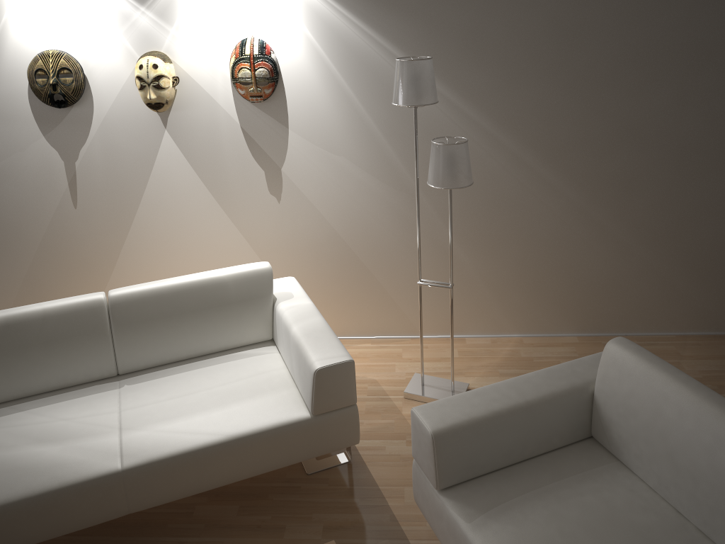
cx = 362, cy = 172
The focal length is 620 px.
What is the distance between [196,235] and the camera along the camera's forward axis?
11.7 ft

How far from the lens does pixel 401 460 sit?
267cm

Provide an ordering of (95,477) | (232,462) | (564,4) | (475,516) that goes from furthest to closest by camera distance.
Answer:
(564,4) > (232,462) > (95,477) > (475,516)

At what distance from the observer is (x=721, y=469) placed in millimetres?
1712

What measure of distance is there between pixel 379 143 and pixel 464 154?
2.47 feet

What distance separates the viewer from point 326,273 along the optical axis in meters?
3.57

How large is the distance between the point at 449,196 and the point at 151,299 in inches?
55.2

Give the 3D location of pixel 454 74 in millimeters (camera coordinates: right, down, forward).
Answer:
(482, -515, 3233)

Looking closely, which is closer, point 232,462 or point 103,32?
point 232,462

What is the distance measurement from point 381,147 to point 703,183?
1727 mm

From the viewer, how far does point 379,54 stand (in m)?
3.23

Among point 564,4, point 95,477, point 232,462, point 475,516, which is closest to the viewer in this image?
point 475,516

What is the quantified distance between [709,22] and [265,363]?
8.86 ft

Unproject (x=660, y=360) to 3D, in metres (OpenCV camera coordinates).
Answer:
(0.97, 0.61, 2.01)

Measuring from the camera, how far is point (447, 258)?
11.5 feet

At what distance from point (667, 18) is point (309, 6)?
1798 millimetres

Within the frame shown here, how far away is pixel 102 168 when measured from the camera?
349cm

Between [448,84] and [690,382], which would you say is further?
[448,84]

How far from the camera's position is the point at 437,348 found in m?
3.52

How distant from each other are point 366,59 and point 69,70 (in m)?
1.59

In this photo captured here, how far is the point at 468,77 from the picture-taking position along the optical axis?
3.23m

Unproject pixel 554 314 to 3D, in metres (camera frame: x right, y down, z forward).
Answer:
(1.10, 0.81, 3.55)

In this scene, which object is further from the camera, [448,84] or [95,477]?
[448,84]
